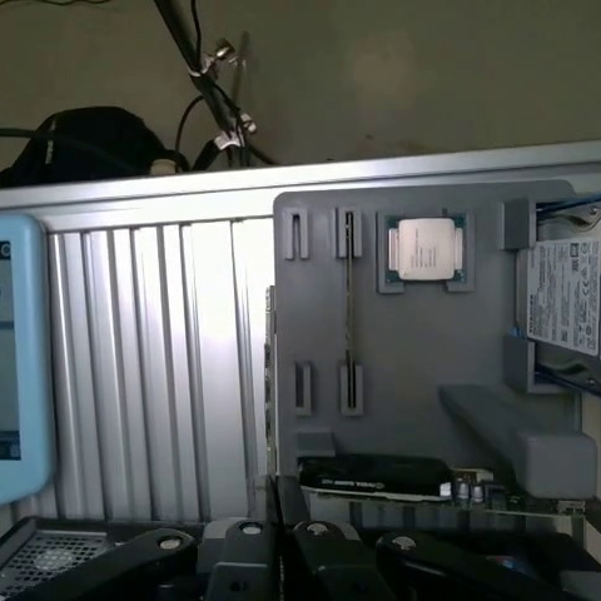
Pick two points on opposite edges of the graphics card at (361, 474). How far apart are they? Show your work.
Actual span: about 9.1 cm
Edge pixels: (298, 470), (453, 482)
Span in pixels = sqrt((453 - 298)^2 + (482 - 470)^2) = 155 px
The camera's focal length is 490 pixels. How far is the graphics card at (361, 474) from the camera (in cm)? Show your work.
Depth = focal length * actual span / span in pixels = 490 * 9.1 / 155 = 28.8 cm
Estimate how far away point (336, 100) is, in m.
1.19
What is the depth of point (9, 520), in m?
0.41
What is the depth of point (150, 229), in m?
0.38
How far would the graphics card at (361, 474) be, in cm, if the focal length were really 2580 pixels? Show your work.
Depth = focal length * actual span / span in pixels = 2580 * 9.1 / 155 = 151.5 cm
